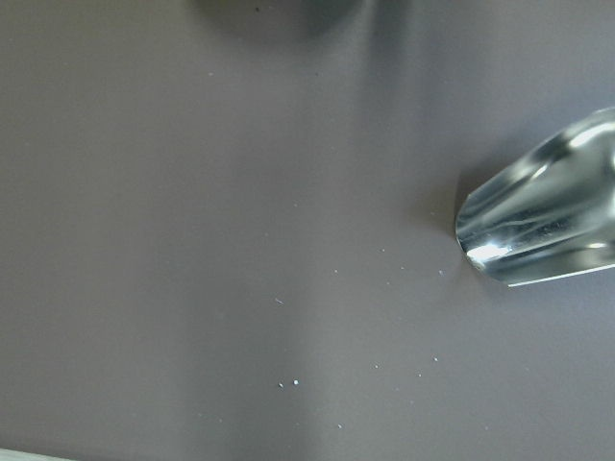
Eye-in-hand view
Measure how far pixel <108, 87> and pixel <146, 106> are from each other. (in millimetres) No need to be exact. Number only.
32
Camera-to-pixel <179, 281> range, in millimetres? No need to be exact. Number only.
329
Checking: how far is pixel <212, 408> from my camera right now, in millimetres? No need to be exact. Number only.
328
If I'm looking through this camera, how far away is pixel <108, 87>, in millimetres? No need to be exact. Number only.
331
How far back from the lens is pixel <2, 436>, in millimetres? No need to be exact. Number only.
334
